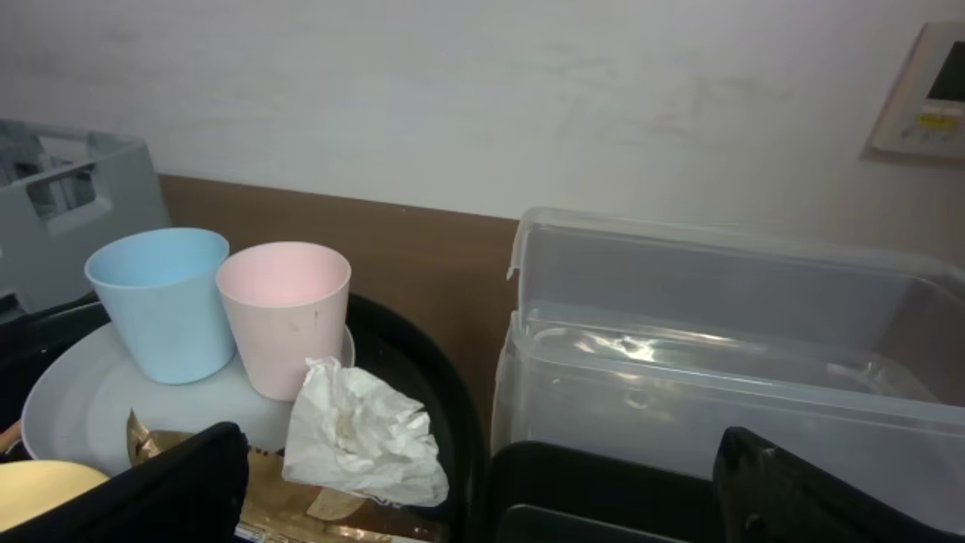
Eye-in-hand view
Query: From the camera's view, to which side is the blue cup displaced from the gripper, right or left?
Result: left
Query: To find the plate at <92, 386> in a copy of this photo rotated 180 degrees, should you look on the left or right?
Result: right
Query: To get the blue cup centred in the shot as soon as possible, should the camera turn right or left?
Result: left
